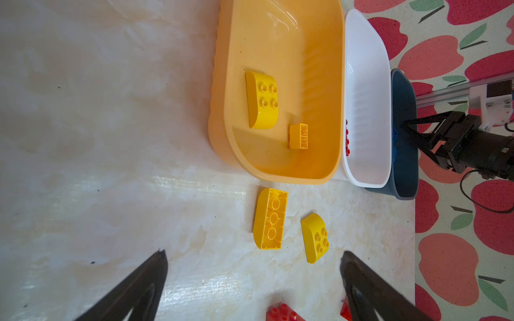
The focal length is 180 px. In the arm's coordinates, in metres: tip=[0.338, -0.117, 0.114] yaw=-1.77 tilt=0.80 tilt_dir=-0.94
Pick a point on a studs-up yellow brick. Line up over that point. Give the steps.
Studs-up yellow brick: at (261, 85)
Spot straight below the gripper: (191, 220)
Gap right in the image ≈ 0.065 m
Gap up in the image ≈ 0.137 m
Image right, in the arm's axes = (cos(yaw), sin(yaw)) = (cos(-1.77), sin(-1.77)) = (-0.198, -0.980)
Image up, in the arm's axes = (-sin(yaw), cos(yaw)) = (0.980, -0.198)
Move = gap right × image right + gap up × image up = 0.065 × (-0.198, -0.980) + 0.137 × (0.980, -0.198) = (0.121, -0.091) m
Goal = tip + move = (0.338, -0.117) + (0.121, -0.091) = (0.459, -0.208) m
Length of the move = √(0.121² + (-0.091)²) = 0.151 m
Lined up before moving (within 0.02 m)? 0.151 ≥ 0.02, so no
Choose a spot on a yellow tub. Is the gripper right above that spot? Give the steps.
Yellow tub: at (281, 38)
Spot straight below the gripper: (191, 220)
Gap right in the image ≈ 0.117 m
Gap up in the image ≈ 0.225 m
Image right, in the arm's axes = (cos(yaw), sin(yaw)) = (cos(-1.77), sin(-1.77)) = (-0.198, -0.980)
Image up, in the arm's axes = (-sin(yaw), cos(yaw)) = (0.980, -0.198)
Move = gap right × image right + gap up × image up = 0.117 × (-0.198, -0.980) + 0.225 × (0.980, -0.198) = (0.197, -0.159) m
Goal = tip + move = (0.338, -0.117) + (0.197, -0.159) = (0.535, -0.276) m
Length of the move = √(0.197² + (-0.159)²) = 0.253 m
Lined up (within 0.02 m)? 0.253 ≥ 0.02, so no
